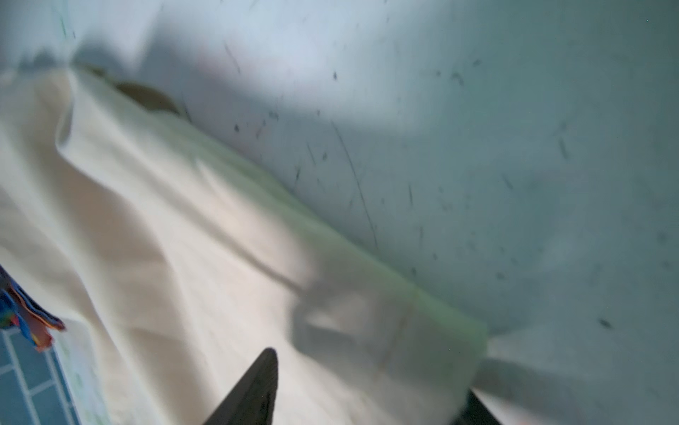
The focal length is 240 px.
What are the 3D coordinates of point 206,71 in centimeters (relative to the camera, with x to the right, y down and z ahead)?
(-7.3, -7.3, 12.7)

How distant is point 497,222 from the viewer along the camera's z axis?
2.99 inches

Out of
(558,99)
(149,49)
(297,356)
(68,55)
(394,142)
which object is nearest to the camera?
(558,99)

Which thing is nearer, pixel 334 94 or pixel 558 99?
pixel 558 99

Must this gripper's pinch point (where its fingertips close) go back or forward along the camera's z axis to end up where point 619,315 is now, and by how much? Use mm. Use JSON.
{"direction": "back", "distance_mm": 29}

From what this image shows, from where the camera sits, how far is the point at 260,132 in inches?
4.57

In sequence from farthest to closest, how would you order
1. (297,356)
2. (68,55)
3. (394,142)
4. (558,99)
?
(68,55) > (297,356) > (394,142) > (558,99)

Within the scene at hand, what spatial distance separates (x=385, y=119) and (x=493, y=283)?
2.54 inches

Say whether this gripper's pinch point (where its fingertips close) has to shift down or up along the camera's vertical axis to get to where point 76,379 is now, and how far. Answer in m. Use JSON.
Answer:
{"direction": "down", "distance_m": 0.212}

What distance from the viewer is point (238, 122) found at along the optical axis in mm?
121

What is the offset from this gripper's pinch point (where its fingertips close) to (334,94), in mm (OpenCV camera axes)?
(-3, -97, 1)

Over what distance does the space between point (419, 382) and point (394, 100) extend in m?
0.091

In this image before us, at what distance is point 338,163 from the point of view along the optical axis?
99 mm

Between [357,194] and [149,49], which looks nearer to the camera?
[357,194]

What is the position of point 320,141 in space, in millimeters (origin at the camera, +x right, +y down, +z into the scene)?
(-10, -31, 101)

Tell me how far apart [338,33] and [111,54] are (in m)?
0.193

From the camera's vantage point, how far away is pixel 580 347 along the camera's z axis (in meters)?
0.071

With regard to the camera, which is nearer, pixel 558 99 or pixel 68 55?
pixel 558 99

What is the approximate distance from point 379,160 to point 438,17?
0.044 m

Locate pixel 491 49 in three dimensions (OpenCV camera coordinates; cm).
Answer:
(4.3, -4.6, 6.9)

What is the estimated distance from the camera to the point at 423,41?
77mm

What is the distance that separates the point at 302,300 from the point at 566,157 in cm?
9.8

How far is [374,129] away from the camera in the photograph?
0.294ft

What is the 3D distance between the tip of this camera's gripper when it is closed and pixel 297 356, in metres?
0.025

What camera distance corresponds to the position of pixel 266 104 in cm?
11.2

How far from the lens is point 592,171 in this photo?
63 millimetres

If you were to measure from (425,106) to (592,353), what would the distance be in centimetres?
8.6
